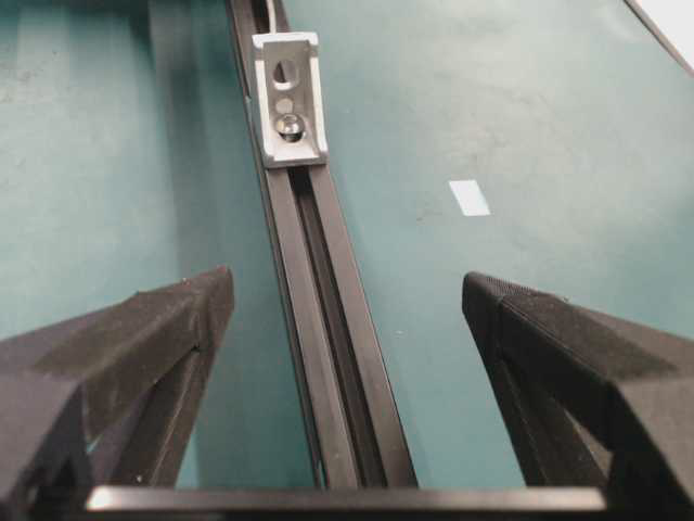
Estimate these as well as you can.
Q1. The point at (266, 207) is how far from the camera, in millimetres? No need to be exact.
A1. The camera is separated from the point at (266, 207) by 203mm.

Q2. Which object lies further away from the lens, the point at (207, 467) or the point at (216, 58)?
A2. Between the point at (207, 467) and the point at (216, 58), the greater distance from the camera belongs to the point at (216, 58).

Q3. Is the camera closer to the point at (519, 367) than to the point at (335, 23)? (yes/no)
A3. Yes.

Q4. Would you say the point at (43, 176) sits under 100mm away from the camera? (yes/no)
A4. No.

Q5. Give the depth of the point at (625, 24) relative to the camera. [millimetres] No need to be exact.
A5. From the lens, the point at (625, 24) is about 342mm away.

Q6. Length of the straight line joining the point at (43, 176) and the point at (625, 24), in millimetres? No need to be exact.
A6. The point at (625, 24) lies at a distance from the point at (43, 176) of about 280mm.

